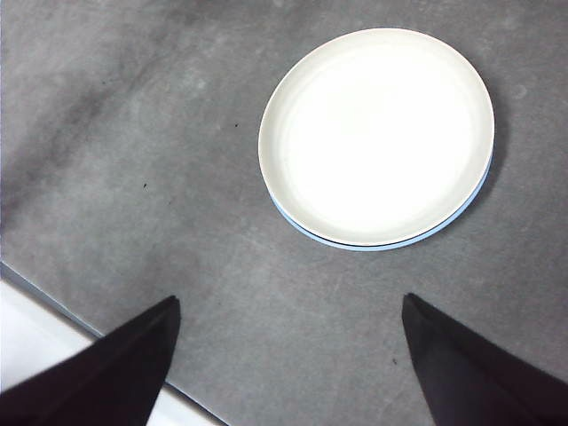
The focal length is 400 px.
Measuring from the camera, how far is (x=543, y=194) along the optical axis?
0.322 metres

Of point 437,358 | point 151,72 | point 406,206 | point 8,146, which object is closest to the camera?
point 437,358

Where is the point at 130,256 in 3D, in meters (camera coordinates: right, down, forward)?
(-0.168, 0.046, 0.420)

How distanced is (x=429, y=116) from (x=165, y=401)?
0.349 meters

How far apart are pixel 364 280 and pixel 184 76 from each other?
12.75 inches

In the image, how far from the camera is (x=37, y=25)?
0.617 metres

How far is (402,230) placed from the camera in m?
0.336

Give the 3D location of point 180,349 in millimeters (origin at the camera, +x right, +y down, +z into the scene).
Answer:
(-101, 126, 369)

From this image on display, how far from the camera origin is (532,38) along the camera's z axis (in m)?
0.371

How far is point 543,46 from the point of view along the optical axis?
1.197ft

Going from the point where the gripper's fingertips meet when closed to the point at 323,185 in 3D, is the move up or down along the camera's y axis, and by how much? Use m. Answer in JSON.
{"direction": "up", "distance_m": 0.054}

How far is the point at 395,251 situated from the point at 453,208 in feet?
0.194

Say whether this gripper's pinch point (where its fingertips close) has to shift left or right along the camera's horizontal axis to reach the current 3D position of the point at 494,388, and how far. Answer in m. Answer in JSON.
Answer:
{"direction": "right", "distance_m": 0.038}

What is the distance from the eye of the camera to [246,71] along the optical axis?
0.457 m

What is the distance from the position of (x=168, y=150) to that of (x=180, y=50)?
5.53 inches

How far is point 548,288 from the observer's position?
0.299 m

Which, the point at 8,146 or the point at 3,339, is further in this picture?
the point at 8,146

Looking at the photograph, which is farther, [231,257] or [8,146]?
[8,146]

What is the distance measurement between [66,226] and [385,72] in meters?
0.389

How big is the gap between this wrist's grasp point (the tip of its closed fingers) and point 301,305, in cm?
23.3

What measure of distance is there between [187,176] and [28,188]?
225 mm

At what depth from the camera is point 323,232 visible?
350 mm

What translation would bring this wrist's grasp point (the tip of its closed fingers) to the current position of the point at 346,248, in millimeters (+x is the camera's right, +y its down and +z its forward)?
(46, 1, 215)

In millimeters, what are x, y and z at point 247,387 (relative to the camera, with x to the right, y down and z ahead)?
(-37, 149, 339)

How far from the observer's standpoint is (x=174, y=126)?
0.460 m

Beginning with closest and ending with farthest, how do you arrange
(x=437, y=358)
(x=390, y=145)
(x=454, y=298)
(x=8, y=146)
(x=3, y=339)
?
(x=437, y=358)
(x=454, y=298)
(x=390, y=145)
(x=3, y=339)
(x=8, y=146)

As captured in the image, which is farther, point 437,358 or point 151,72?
point 151,72
